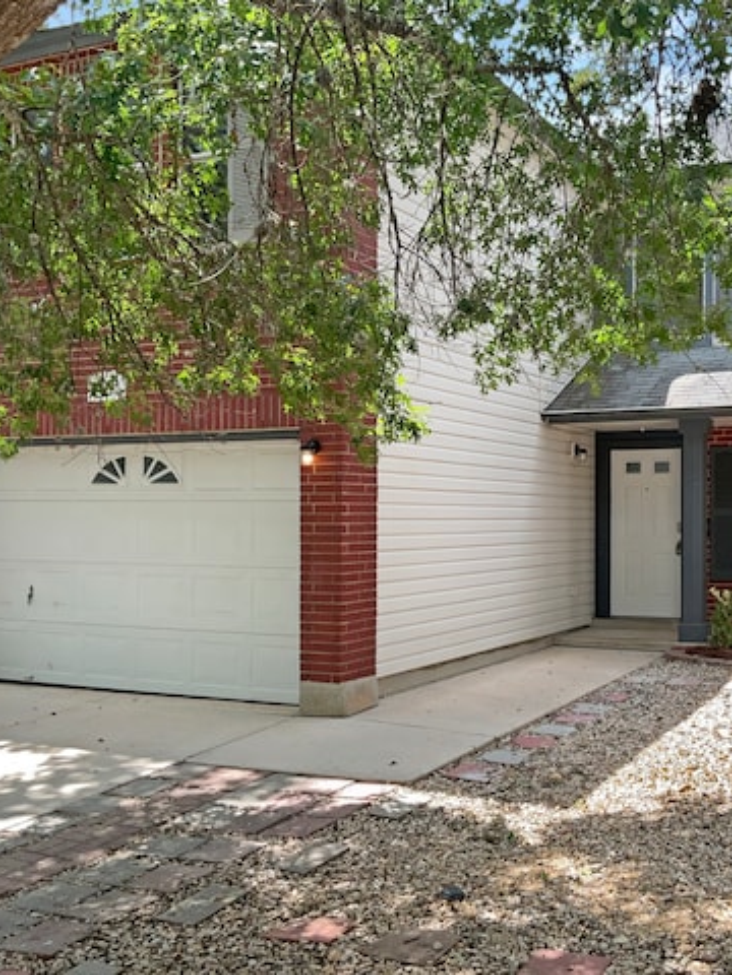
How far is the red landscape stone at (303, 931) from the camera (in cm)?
404.7
